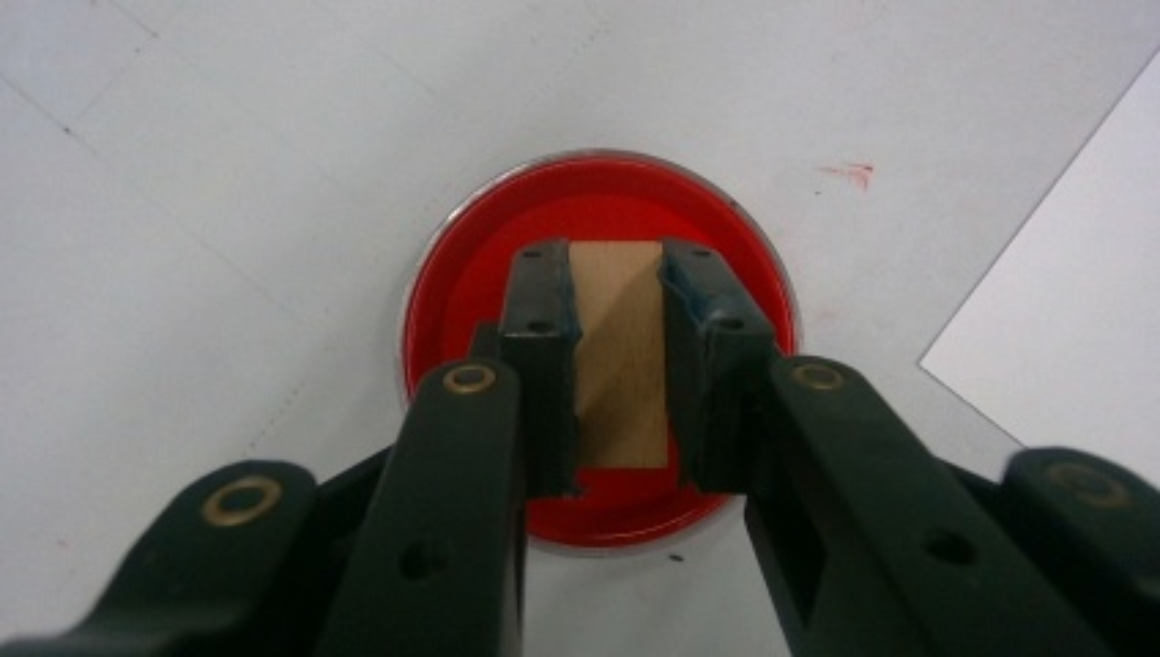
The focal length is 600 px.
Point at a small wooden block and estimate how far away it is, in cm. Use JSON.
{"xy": [619, 351], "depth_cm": 9.1}
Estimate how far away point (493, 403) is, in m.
0.07
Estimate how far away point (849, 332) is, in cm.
12.8
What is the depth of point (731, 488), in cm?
8.3
